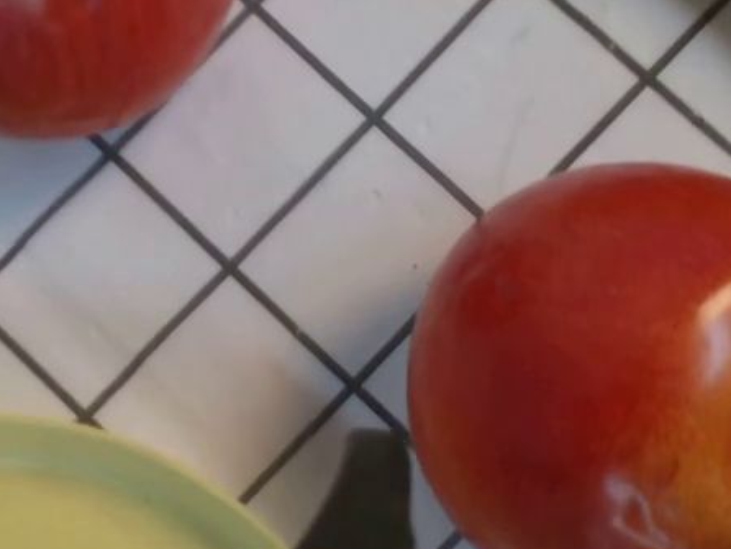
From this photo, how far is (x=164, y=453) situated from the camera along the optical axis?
9.18 inches

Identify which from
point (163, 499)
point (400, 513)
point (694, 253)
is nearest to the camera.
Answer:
point (400, 513)

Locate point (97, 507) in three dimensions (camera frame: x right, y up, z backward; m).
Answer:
(-0.062, -0.054, -0.227)

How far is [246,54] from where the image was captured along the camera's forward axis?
0.799 feet

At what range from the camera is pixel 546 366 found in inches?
6.01

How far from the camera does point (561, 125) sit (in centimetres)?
23.6

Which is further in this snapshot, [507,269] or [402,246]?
[402,246]

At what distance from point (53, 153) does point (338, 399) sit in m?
0.093

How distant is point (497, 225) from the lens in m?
0.172

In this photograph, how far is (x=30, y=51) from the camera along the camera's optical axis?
0.176m

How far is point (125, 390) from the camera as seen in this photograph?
0.235m

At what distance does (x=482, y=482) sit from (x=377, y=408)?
7.2 cm

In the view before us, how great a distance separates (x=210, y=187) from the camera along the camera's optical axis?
9.44 inches

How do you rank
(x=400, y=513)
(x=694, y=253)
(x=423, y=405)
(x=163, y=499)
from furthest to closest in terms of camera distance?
(x=163, y=499) → (x=423, y=405) → (x=694, y=253) → (x=400, y=513)

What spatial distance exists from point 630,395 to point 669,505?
0.056ft

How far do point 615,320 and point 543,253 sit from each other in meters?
0.017

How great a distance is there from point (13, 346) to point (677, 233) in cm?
15.9

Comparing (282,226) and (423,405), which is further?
(282,226)

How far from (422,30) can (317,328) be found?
7.6 centimetres

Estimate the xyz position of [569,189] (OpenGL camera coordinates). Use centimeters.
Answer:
(3.5, 1.4, -17.0)

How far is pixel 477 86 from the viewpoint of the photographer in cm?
23.9

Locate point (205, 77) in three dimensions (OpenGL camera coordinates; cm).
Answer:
(-3.9, 4.8, -24.3)
